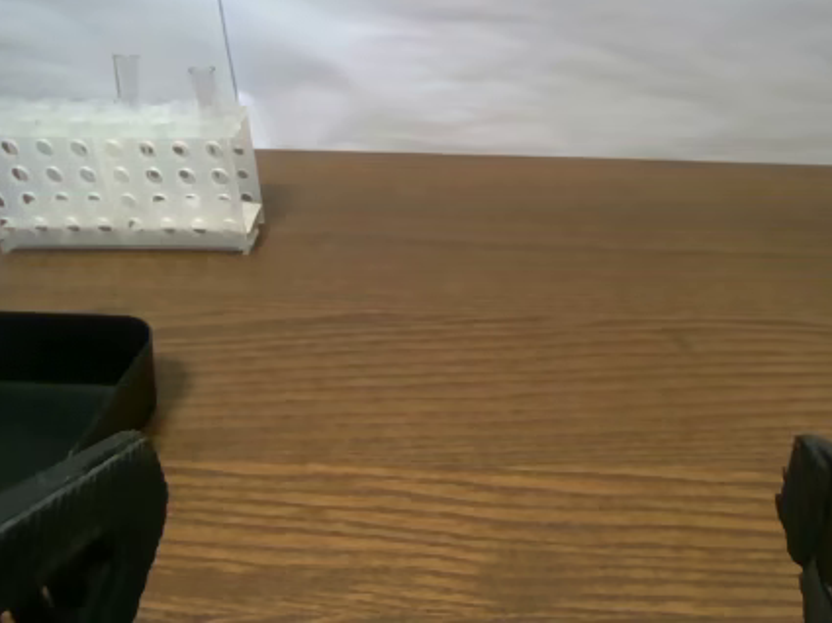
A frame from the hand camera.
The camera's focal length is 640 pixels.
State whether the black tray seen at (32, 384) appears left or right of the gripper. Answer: Left
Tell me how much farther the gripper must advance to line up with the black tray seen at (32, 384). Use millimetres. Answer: 167mm
